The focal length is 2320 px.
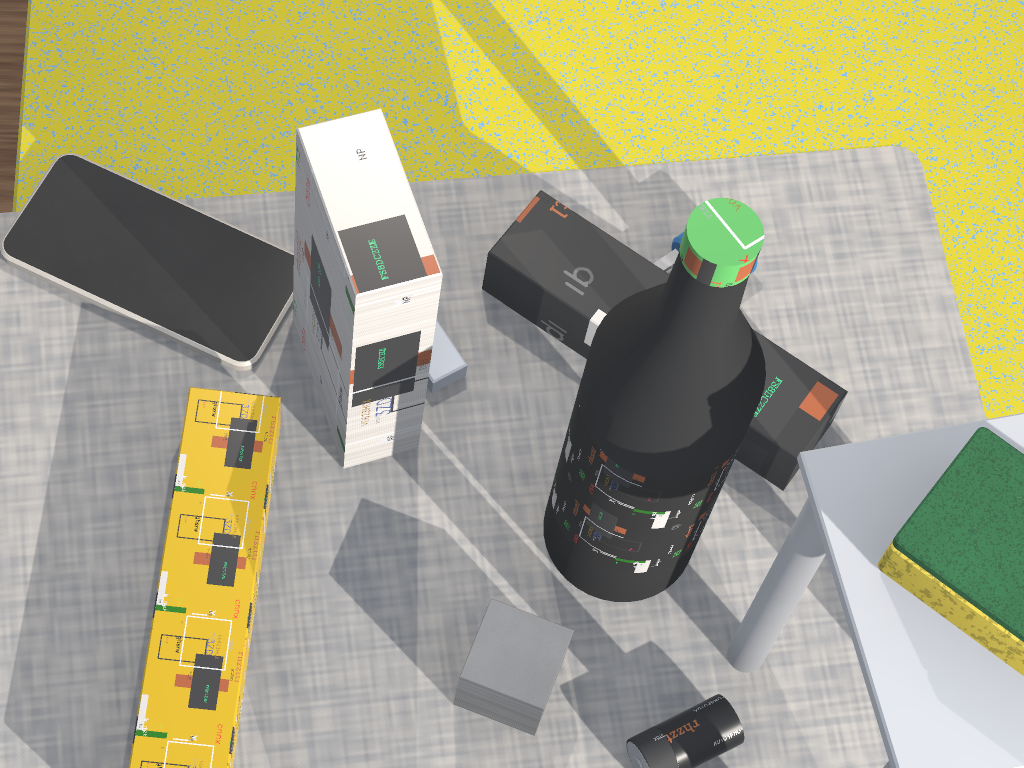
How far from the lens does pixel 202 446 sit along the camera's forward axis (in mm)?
1111

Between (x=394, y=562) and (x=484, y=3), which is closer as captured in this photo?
(x=394, y=562)

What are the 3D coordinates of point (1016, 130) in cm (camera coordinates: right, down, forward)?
(27.9, -14.0, 128.0)

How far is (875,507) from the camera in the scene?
0.931m

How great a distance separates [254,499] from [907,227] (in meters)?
0.391

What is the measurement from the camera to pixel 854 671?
3.713 ft

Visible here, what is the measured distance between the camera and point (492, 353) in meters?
1.189

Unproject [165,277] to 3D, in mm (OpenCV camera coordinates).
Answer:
(-177, -54, 1181)

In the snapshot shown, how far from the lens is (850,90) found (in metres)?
1.282

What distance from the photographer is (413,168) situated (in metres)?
1.233

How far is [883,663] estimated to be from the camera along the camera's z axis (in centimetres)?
90.2

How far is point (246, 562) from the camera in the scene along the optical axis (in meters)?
1.088

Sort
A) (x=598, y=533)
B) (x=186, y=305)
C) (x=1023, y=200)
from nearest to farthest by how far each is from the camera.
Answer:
1. (x=598, y=533)
2. (x=186, y=305)
3. (x=1023, y=200)

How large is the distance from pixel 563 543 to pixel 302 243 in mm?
190

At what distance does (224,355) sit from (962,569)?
0.430 meters

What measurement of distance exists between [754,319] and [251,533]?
0.970ft

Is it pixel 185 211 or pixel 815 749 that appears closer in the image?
pixel 815 749
